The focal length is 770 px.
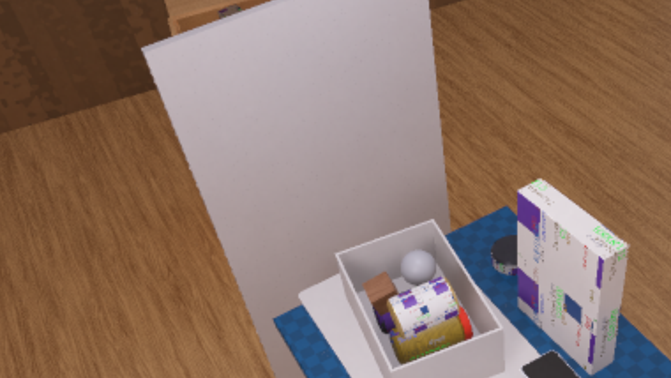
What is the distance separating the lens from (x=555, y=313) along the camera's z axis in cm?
128.1

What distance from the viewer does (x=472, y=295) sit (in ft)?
4.377

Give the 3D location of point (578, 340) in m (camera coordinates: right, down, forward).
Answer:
(0.411, 0.255, 1.246)

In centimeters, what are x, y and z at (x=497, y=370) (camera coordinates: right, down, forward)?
(28.2, 31.5, 128.9)

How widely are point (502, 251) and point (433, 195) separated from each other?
47.2cm

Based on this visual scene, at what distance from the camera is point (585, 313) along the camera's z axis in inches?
46.77

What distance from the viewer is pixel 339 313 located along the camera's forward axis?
4.833ft

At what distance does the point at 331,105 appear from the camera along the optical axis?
164.7cm

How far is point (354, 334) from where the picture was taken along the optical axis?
1.426m

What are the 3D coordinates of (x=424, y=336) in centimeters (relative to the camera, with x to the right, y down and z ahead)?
(15.6, 25.7, 130.8)

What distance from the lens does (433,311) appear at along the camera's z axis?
4.140 ft

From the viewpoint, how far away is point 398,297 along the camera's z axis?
4.212 ft

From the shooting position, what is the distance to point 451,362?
1235 millimetres
